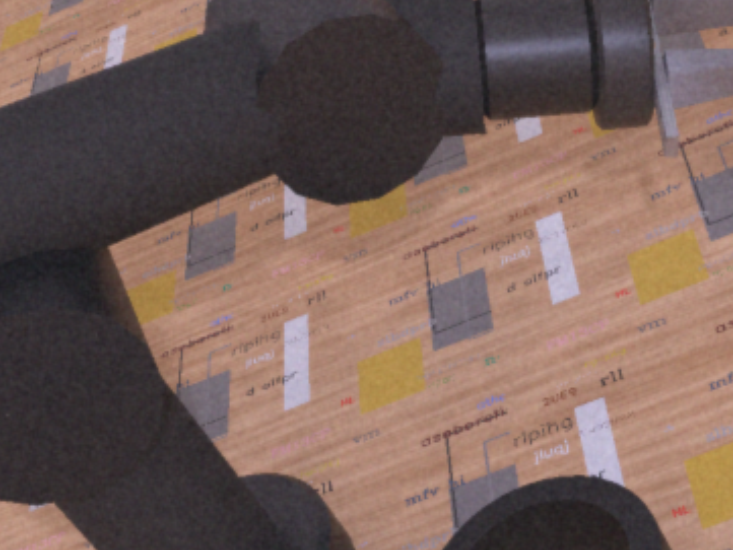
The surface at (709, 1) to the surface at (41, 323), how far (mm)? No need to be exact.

331

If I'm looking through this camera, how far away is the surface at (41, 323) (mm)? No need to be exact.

599

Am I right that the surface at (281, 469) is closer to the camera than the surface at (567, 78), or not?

Nope.

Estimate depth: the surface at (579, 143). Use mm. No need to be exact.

915

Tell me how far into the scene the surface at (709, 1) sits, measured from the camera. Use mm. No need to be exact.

723

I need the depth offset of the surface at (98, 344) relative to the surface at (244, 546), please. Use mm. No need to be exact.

-93

